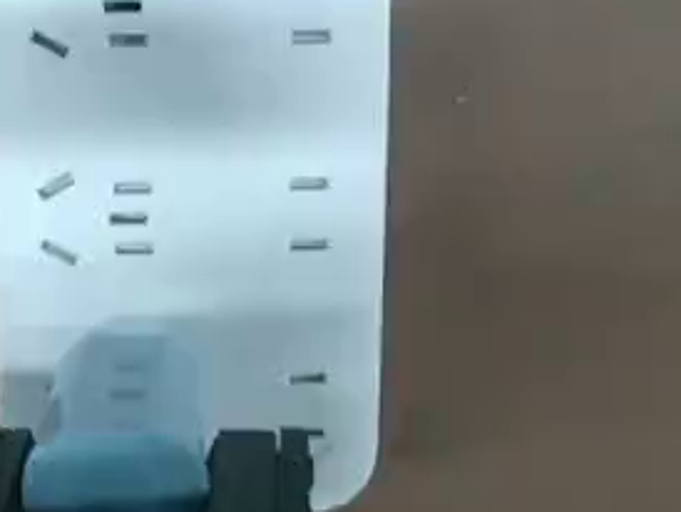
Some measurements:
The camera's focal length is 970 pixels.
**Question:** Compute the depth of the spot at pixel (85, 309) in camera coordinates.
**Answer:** ~7.4 in

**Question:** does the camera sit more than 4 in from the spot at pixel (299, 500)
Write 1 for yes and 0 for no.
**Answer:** 1

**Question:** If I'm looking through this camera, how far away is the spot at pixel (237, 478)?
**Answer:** ~5.2 in

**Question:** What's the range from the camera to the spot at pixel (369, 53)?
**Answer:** ~7.2 in

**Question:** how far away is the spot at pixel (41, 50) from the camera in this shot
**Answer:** ~6.8 in

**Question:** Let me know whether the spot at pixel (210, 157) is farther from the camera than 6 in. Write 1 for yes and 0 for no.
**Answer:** 1

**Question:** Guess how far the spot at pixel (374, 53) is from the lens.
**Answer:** ~7.2 in

